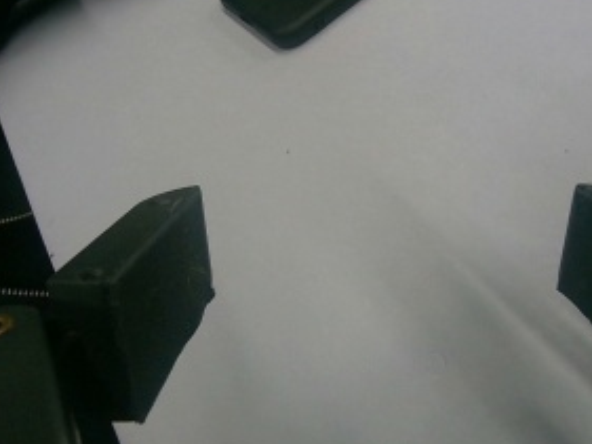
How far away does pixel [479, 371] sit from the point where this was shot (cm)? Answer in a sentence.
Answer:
The estimated depth of pixel [479, 371] from the camera is 13.1 cm.
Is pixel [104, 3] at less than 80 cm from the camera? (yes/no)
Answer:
Yes.
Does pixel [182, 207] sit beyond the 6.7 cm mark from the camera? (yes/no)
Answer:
Yes.
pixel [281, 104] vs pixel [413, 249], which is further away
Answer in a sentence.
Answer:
Comparing how far pixel [281, 104] and pixel [413, 249] are from the camera, the farther is pixel [281, 104].
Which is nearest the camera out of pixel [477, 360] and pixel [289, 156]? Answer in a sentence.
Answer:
Comparing how far pixel [477, 360] and pixel [289, 156] are from the camera, the nearer is pixel [477, 360].
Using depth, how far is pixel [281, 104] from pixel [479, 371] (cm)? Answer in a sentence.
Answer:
The real-world distance between pixel [281, 104] and pixel [479, 371] is approximately 14.7 cm.
